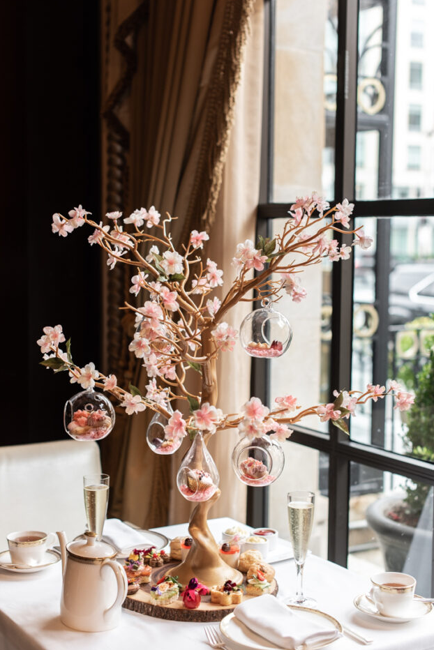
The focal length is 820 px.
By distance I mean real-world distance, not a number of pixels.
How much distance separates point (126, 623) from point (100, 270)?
1922 millimetres

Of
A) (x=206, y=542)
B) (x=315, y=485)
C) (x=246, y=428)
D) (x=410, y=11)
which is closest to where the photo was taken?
(x=246, y=428)

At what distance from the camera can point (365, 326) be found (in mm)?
2747

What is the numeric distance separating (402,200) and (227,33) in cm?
79

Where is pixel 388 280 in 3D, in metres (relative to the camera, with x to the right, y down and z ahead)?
(0.56, -0.15, 2.68)

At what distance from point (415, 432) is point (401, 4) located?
48.6 inches

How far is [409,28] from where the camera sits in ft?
7.73

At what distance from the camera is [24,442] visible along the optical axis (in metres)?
3.11

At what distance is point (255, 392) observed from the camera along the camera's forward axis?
2.77m

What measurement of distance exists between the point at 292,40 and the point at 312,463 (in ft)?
4.67

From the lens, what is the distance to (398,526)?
7.99 ft

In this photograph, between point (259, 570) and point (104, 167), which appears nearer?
point (259, 570)

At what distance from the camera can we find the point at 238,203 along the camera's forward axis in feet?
8.46

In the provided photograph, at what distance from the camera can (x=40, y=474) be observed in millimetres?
2232

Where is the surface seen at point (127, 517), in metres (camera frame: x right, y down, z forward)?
(-0.33, 0.72, 3.04)

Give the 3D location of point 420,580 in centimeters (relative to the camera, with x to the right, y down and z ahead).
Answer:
(57, 72, 231)

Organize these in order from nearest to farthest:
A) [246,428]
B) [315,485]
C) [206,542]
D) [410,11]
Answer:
1. [246,428]
2. [206,542]
3. [410,11]
4. [315,485]

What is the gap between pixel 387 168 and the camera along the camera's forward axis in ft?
8.16

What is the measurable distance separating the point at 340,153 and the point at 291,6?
66 centimetres

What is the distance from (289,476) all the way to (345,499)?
1.40 feet

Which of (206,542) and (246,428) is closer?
(246,428)

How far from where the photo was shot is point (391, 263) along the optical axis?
2655 mm

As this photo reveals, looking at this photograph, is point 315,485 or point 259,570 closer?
point 259,570
